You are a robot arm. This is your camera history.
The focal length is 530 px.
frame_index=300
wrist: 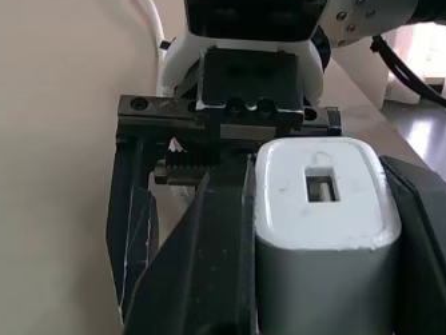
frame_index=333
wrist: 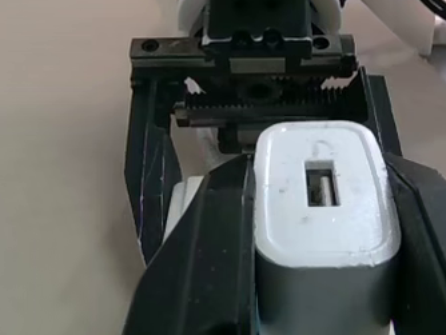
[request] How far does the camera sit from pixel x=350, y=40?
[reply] 0.178 m
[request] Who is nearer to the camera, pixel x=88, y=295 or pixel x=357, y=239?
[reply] pixel x=357, y=239
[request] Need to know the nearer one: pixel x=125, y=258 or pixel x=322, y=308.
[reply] pixel x=322, y=308
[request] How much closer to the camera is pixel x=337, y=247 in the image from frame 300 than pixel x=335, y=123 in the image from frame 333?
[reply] 0.027 m
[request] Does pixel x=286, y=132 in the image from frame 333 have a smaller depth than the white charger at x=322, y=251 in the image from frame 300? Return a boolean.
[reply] false
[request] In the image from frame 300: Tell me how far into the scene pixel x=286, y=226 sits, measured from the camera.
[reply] 0.079 m
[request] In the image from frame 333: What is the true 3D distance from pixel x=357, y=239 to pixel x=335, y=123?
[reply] 0.032 m
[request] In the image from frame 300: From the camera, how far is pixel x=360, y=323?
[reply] 0.079 m
